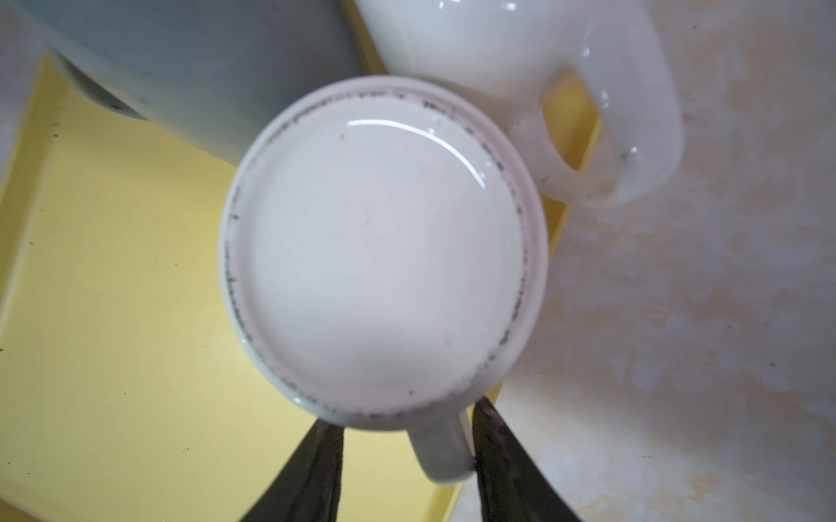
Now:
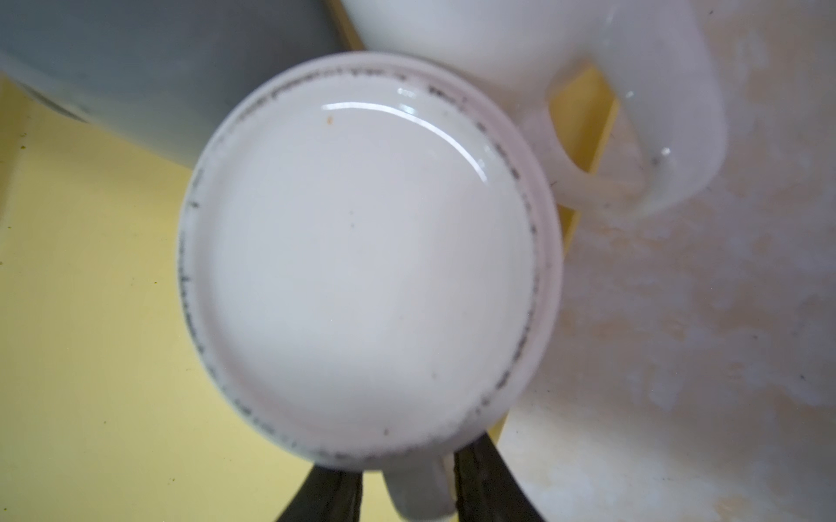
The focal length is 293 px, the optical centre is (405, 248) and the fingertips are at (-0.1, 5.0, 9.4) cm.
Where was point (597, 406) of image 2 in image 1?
[583, 388]
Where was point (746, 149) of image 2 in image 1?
[725, 153]
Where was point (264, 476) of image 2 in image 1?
[273, 446]
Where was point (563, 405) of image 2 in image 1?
[552, 386]
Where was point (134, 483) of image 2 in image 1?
[149, 451]
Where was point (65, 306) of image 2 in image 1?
[94, 286]
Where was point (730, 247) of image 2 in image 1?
[709, 244]
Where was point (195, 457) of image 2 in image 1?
[207, 428]
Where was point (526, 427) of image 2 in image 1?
[517, 406]
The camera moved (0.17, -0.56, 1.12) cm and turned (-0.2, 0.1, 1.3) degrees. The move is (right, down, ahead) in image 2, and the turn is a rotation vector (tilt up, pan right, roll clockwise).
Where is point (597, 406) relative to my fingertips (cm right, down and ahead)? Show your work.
In image 1: (583, 388)
Lens distortion: small
With the camera's turn undone = (583, 388) rotated by (0.2, -0.1, -1.3) degrees = (585, 383)
Shift in y = 383 - 406 = -23 px
Pixels from centre = 383 - 248 = 135 px
Depth = (focal length * move down - pixels from centre * move ahead) / shift = (293 * (-0.56) - 135 * 1.12) / (-23) = (-164.08 - 151.2) / (-23) = -315.28 / (-23) = 13.7 cm
Right of the camera: about 9.0 cm
Down from the camera: about 7.0 cm
Offset = (right, down, depth) - fingertips = (9.0, 7.0, 13.7) - (-0.1, 5.0, 9.4) = (9.1, 2.0, 4.3) cm
Would closing now pinch that exact spot? no
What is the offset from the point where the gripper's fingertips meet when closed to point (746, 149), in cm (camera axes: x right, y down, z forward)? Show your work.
In image 1: (725, 153)
Lens distortion: small
With the camera's turn undone = (725, 153) rotated by (0.2, -0.1, -1.3) degrees = (722, 145)
Shift in x = 722 - 746 = -24 px
Pixels from centre = 722 - 405 = 317 px
Depth = (focal length * move right - pixels from centre * move ahead) / shift = (293 * 0.17 - 317 * 1.12) / (-24) = (49.81 - 355.04) / (-24) = -305.23 / (-24) = 12.7 cm
Right of the camera: about 14.8 cm
Down from the camera: about -4.0 cm
Offset = (right, down, depth) - fingertips = (14.8, -4.0, 12.7) - (-0.1, 5.0, 9.4) = (14.9, -9.0, 3.3) cm
Would closing now pinch that exact spot? no
